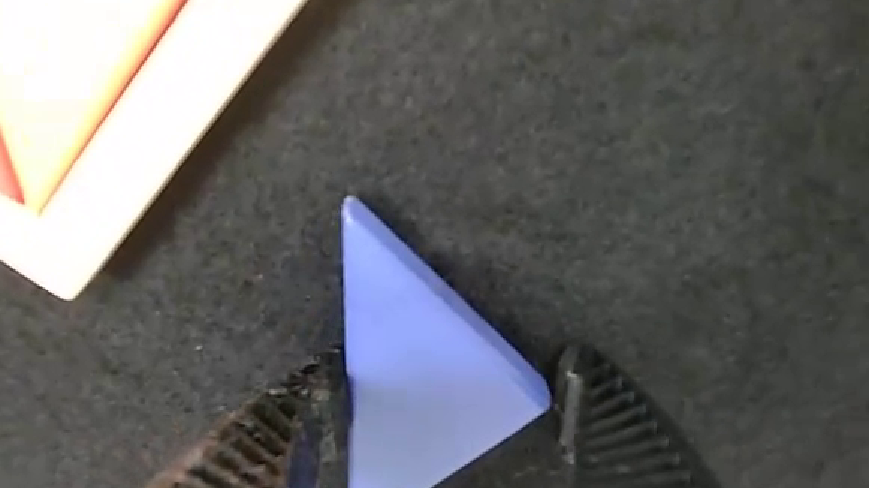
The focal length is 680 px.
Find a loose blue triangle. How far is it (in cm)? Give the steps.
Pixel: (416, 371)
Edge pixels: (345, 366), (525, 361)
Apparent size = √((525 − 345)² + (366 − 361)²) = 180 px
True size ≈ 3.0 cm
Distance = focal length × true size ÷ apparent size = 680 × 3.0 ÷ 180 = 11.3 cm
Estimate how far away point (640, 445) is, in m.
0.098
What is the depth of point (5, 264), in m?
0.111
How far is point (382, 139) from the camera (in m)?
0.099
